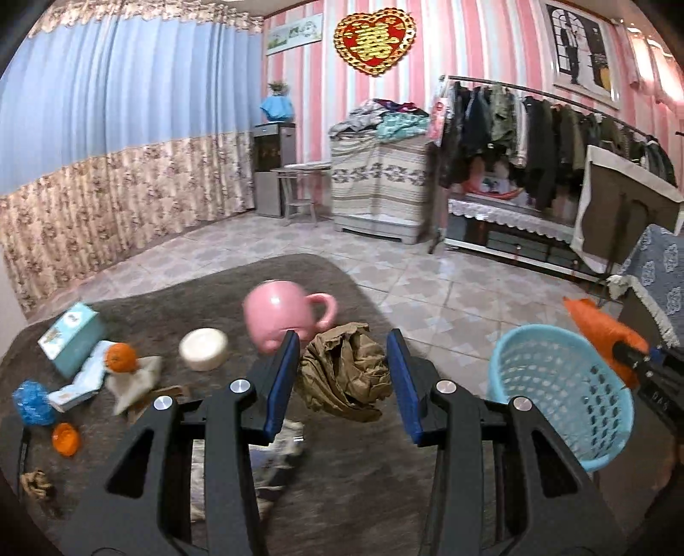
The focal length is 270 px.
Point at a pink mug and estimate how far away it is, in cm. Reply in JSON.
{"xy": [276, 307], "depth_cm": 27.0}
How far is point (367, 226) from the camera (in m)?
2.113
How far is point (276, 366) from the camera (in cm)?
8.7
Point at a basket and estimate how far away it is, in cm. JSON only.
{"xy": [549, 365], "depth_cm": 32.0}
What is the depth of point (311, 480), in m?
0.159
